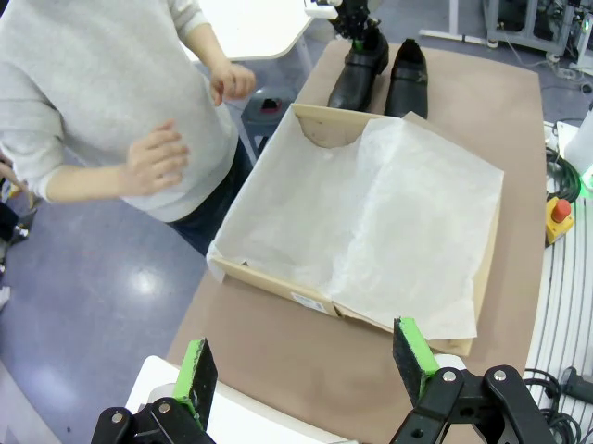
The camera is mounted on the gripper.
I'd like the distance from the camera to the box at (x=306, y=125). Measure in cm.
65.5 cm
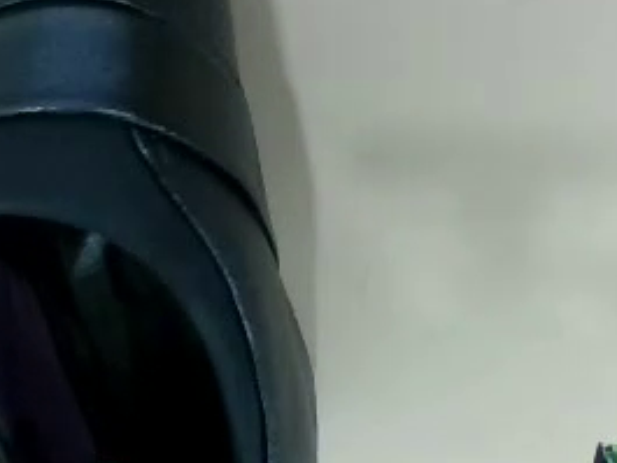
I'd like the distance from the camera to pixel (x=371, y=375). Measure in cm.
25.2 cm
